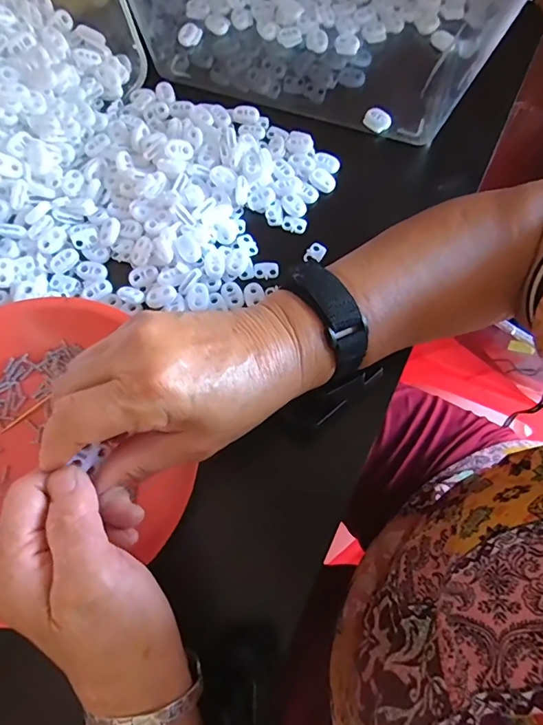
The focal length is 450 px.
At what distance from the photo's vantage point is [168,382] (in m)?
0.192

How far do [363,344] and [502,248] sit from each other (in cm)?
10.8

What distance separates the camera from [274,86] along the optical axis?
1.292 ft

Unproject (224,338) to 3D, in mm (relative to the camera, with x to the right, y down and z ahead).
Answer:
(-23, -12, 223)

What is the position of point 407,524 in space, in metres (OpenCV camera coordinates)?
(0.122, 0.145, 0.403)

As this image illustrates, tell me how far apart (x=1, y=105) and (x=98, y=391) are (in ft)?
0.893

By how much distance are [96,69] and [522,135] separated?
0.558m

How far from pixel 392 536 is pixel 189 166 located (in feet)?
1.188

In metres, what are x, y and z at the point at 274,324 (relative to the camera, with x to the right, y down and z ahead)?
(0.002, -0.021, 0.242)

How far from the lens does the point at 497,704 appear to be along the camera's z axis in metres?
0.202

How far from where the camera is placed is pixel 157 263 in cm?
33.9

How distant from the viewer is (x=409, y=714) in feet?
0.798

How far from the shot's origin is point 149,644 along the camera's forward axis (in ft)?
0.643

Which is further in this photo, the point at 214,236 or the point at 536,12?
the point at 536,12

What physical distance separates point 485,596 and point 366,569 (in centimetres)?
19.1

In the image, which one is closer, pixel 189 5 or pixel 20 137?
pixel 20 137

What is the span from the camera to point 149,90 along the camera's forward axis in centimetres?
38.6

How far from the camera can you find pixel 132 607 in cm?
19.0

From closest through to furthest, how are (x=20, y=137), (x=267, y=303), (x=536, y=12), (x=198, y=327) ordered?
(x=198, y=327) → (x=267, y=303) → (x=20, y=137) → (x=536, y=12)

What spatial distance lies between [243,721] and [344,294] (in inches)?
8.95

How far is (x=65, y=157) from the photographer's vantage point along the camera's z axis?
1.153 feet

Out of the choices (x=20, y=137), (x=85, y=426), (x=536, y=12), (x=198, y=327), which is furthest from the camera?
(x=536, y=12)

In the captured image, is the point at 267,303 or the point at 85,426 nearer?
the point at 85,426
